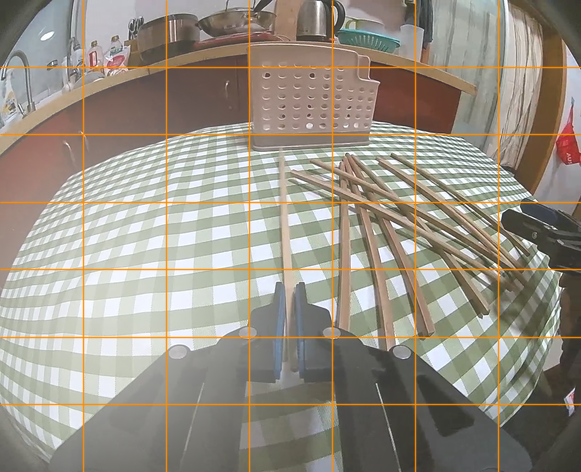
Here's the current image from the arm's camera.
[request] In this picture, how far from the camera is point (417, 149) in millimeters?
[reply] Roughly 335 mm.
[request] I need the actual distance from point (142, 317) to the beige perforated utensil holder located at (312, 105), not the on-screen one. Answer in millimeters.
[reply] Roughly 288 mm.
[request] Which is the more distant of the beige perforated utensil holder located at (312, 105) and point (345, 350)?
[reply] The beige perforated utensil holder located at (312, 105).
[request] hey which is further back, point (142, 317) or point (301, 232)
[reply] Point (301, 232).
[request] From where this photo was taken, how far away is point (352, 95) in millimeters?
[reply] Roughly 254 mm.
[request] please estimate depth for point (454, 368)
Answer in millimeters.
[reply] Roughly 91 mm.
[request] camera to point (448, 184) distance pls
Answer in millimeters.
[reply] Roughly 249 mm.
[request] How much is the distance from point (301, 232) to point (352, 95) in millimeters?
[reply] Roughly 217 mm.
